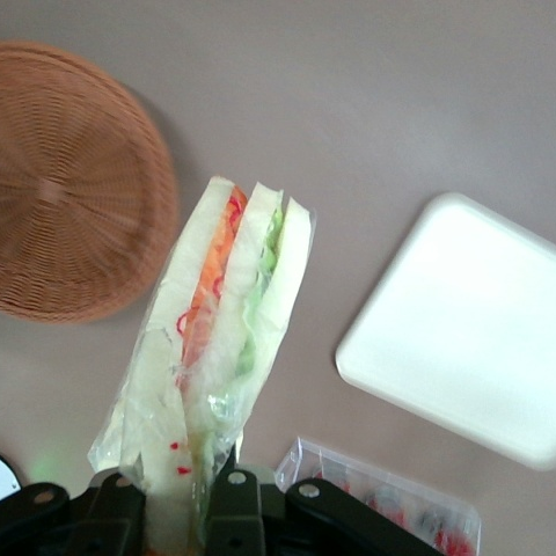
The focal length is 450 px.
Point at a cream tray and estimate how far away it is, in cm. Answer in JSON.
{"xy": [490, 336], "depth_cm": 56.6}
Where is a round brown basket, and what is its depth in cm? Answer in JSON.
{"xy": [34, 180], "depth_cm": 49.6}
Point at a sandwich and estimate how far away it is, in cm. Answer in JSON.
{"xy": [225, 330], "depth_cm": 12.9}
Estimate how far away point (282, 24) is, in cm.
46.1
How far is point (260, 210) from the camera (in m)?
0.149
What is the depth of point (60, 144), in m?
0.483
